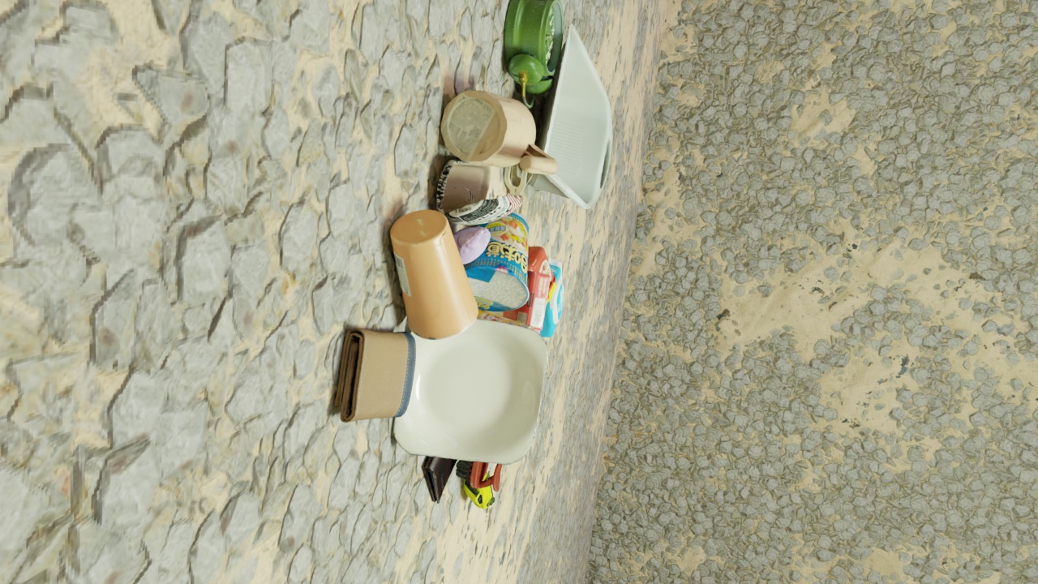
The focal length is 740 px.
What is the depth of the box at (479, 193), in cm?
88.3
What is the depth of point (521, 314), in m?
1.018
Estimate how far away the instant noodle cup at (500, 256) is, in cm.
96.8
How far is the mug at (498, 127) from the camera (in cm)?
85.3
